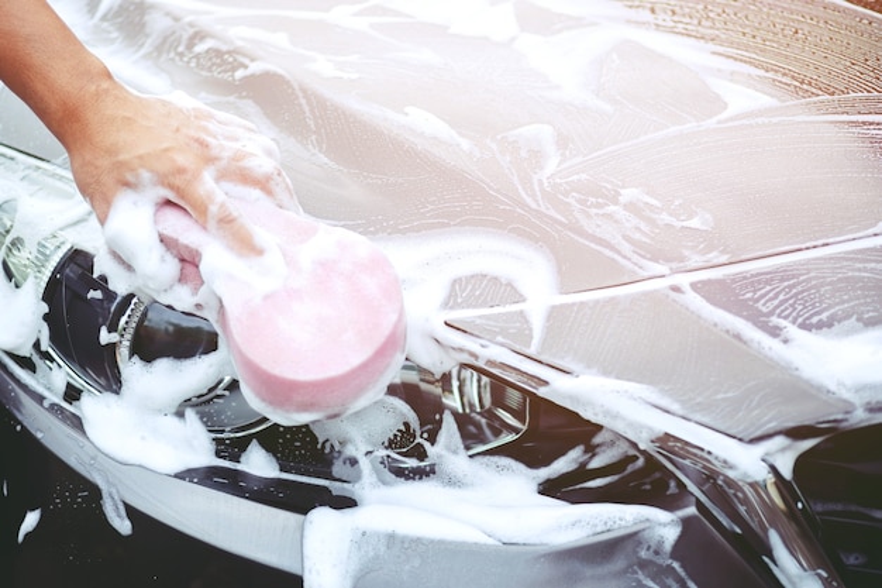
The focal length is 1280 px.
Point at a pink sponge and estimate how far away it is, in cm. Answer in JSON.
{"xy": [300, 315], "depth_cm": 79.7}
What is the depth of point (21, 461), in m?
0.983
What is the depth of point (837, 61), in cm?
103.5
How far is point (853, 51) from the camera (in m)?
1.050
